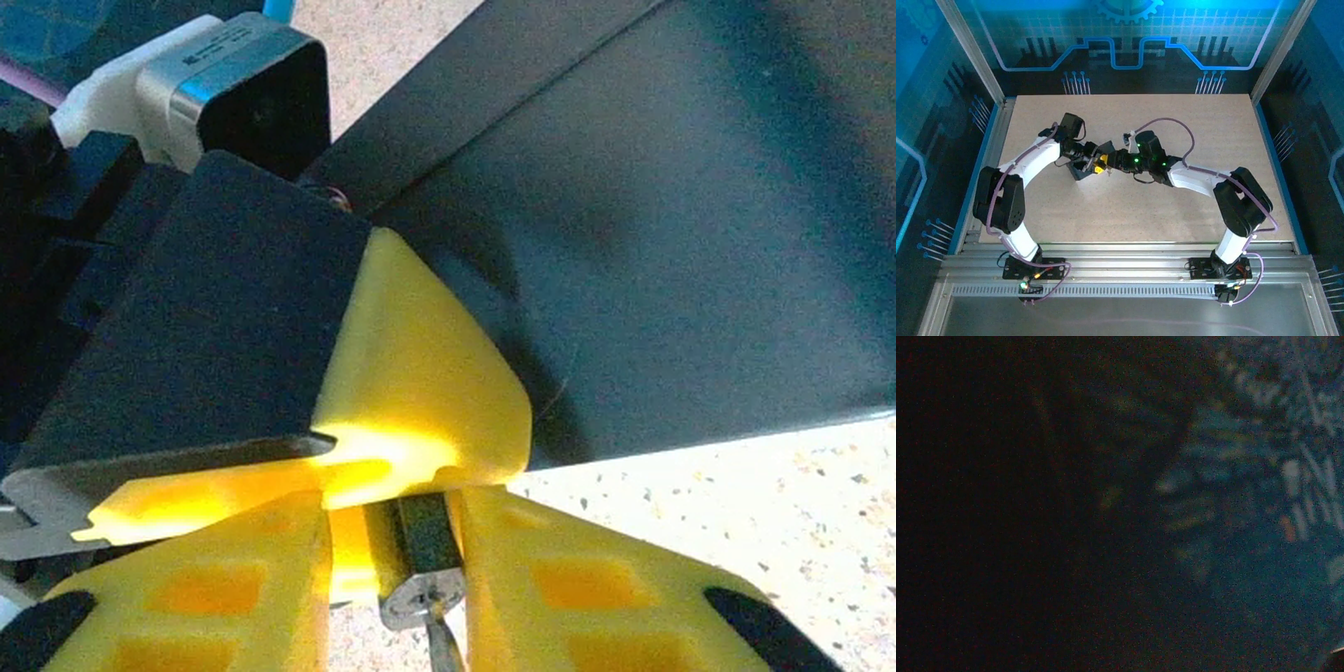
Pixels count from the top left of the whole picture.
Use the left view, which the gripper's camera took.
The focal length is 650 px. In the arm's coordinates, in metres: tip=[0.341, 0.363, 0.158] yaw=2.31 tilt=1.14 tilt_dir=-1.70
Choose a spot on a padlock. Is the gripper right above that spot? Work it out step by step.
Padlock: at (421, 564)
Spot straight below the gripper: (837, 499)
Offset right in the picture: about 0.006 m (as if seen from straight overhead; perspective puts the point's pixel left of the landing spot)
Offset up in the picture: about -0.005 m
Picture right, in the arm's axes = (cos(yaw), sin(yaw)) = (cos(2.31), sin(2.31)) = (-0.674, 0.739)
Picture up, in the arm's axes = (-sin(yaw), cos(yaw)) = (-0.739, -0.674)
Move = offset right * picture right + offset up * picture up = 0.006 * (-0.674, 0.739) + (-0.005) * (-0.739, -0.674) = (0.000, 0.008) m
Target = tip + move = (0.341, 0.363) + (0.000, 0.008) = (0.341, 0.371) m
Length of the move = sqrt(0.000^2 + 0.008^2) = 0.008 m
Lined up (within 0.02 m)? 0.008 < 0.02, so yes
